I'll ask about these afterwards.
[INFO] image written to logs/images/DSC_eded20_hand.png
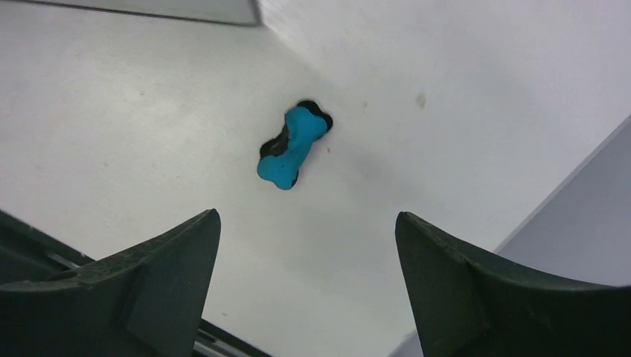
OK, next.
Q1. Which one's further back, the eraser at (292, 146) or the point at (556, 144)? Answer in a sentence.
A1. The point at (556, 144), it's more distant.

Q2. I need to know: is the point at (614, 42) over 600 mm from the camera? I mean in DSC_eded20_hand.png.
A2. no

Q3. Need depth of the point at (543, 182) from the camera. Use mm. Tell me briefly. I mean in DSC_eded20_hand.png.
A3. About 339 mm.

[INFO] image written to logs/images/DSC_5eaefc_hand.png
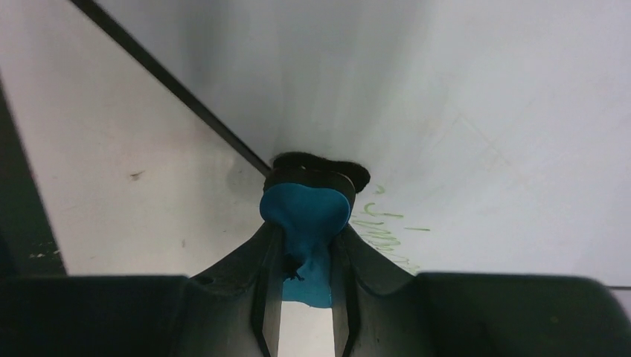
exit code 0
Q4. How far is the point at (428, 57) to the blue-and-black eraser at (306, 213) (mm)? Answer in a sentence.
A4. They're about 108 mm apart.

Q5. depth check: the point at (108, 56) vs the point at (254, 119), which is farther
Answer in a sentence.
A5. The point at (254, 119), it's more distant.

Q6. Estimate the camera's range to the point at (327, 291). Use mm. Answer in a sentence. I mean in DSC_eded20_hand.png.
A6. I'd say 353 mm.

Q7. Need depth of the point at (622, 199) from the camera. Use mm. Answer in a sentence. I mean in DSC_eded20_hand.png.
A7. It's roughly 318 mm from the lens.

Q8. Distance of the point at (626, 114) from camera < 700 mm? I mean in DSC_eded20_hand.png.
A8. yes

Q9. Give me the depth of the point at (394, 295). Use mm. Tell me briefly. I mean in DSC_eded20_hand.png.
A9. Estimated at 363 mm.

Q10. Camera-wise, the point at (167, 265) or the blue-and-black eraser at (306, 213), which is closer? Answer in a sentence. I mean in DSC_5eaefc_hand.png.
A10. That's the blue-and-black eraser at (306, 213).

